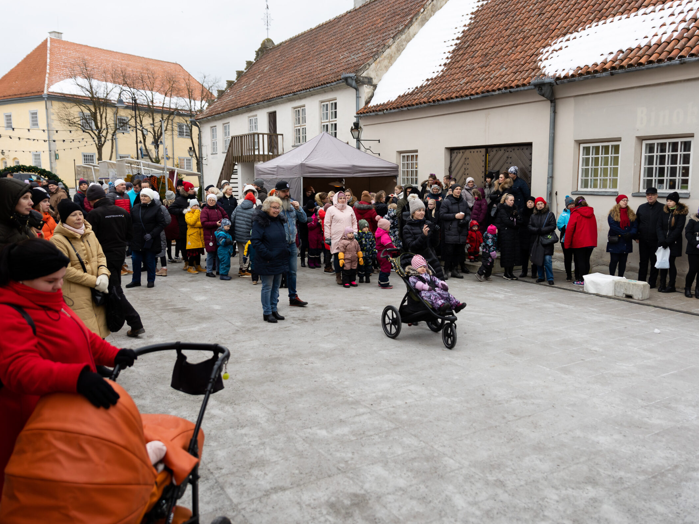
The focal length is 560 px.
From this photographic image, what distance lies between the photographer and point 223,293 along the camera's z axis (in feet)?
33.7

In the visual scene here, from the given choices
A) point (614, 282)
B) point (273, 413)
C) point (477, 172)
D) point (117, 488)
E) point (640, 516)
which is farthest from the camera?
point (477, 172)

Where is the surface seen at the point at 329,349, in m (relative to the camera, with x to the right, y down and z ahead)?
(-0.23, 1.04, 6.73)

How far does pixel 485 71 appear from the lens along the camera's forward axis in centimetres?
1443

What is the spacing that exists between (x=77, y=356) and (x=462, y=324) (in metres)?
6.00

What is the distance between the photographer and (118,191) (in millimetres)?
11530

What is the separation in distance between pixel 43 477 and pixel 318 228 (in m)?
11.2

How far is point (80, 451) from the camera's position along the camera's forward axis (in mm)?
2091

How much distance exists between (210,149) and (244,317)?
24.2 meters

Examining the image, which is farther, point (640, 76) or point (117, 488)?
point (640, 76)

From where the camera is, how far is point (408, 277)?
7.30 m

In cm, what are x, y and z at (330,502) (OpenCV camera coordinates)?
(-11, 148, 347)

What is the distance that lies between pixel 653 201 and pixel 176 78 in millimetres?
47488

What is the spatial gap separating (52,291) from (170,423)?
32.4 inches

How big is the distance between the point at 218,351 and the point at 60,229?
324 centimetres

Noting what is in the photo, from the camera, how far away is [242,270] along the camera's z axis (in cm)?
1236

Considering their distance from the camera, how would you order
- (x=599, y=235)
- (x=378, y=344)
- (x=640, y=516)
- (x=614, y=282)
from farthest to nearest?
(x=599, y=235)
(x=614, y=282)
(x=378, y=344)
(x=640, y=516)

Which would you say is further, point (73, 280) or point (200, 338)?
point (200, 338)

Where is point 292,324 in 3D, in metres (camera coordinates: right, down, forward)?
(-0.79, 0.88, 7.95)

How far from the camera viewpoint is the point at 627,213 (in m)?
10.5

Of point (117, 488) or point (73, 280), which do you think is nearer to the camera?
point (117, 488)

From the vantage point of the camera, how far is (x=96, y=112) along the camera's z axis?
40.8 metres

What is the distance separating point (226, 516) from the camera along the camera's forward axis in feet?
10.1
